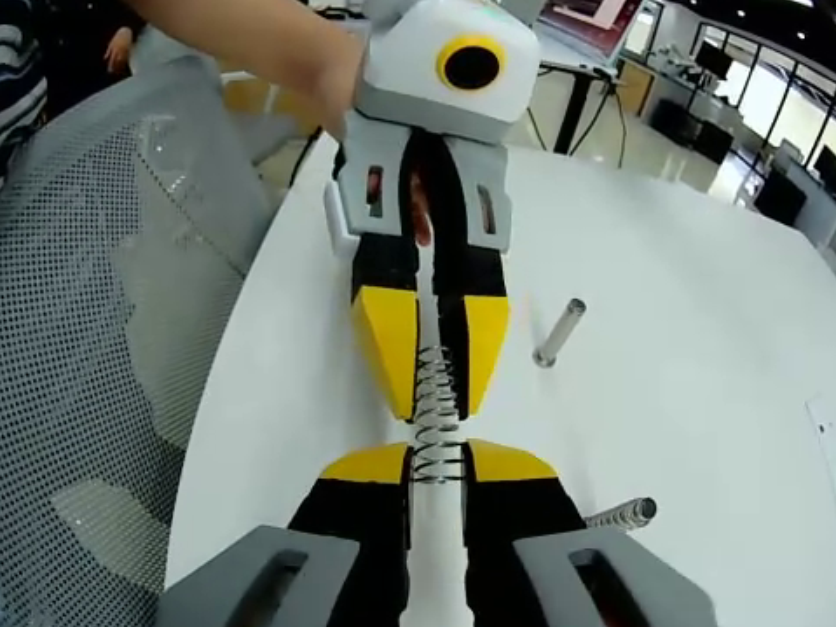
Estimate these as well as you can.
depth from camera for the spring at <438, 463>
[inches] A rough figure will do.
The spring at <438, 463> has a depth from the camera of 5 inches.
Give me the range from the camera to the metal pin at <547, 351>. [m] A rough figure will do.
The camera is separated from the metal pin at <547, 351> by 0.24 metres.
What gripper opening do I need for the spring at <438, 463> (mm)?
From the image, the width of the spring at <438, 463> is estimated at 16 millimetres.
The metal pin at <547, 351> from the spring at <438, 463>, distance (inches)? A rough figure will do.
A string stretched from the metal pin at <547, 351> to the spring at <438, 463> would measure 6 inches.
